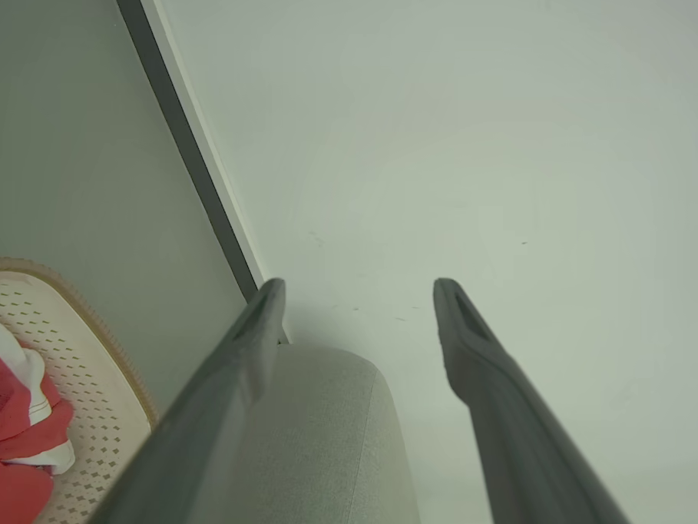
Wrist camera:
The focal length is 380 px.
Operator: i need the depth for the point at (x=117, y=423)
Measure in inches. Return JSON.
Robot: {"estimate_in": 14.9}
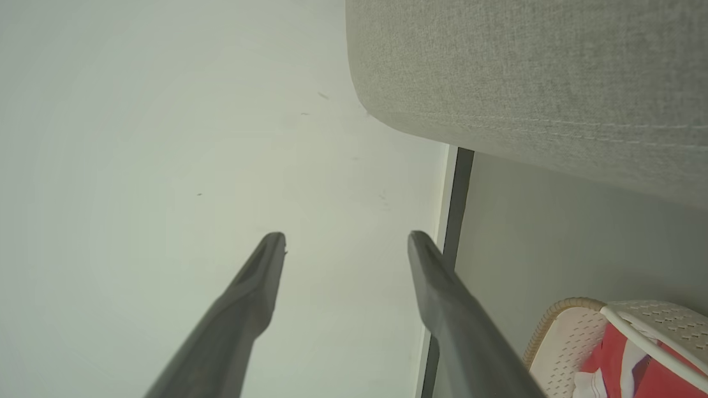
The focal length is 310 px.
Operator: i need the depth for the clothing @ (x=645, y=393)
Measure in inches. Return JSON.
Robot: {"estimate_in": 11.3}
